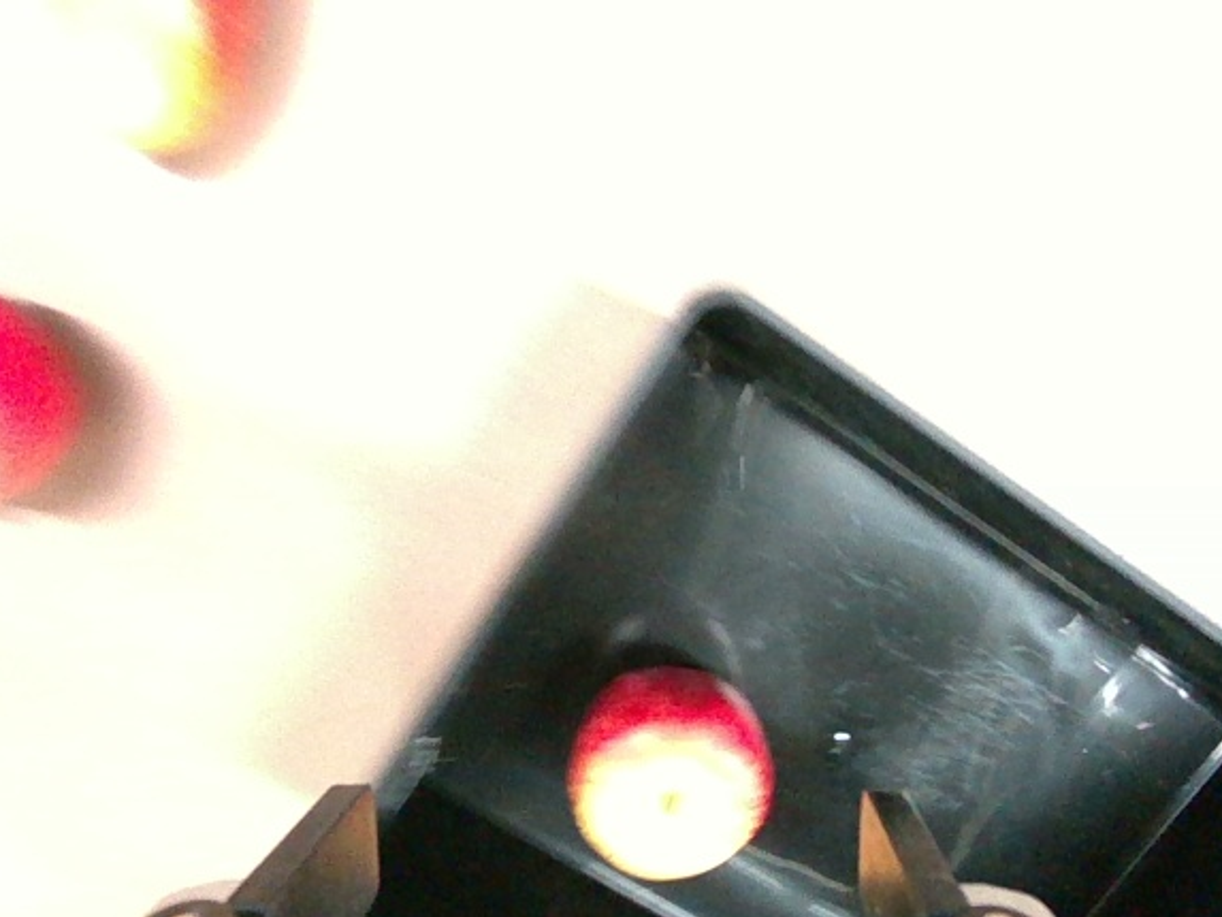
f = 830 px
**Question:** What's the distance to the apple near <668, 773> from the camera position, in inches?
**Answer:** 11.3 in

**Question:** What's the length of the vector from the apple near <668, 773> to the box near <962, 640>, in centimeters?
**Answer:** 14.2 cm

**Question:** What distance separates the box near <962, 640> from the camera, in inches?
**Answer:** 13.6 in

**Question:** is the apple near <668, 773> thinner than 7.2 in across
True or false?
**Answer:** True

